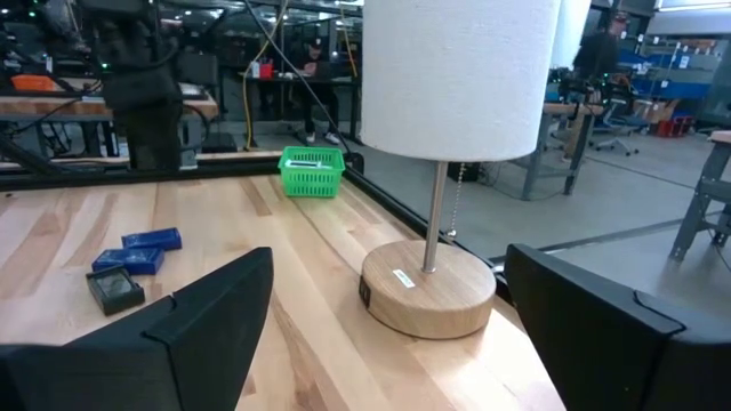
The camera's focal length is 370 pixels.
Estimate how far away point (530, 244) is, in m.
2.502
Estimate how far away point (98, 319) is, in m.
0.337
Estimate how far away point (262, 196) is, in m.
0.644
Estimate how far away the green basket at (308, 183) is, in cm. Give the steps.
Physical size ≈ 10.1 cm
Opposite edges: (281, 170), (340, 173)
Size in the image = √((340 − 281)² + (173 − 170)²) = 59 px
Depth = focal length × physical size / size in the image = 370 × 10.1 / 59 = 63.3 cm
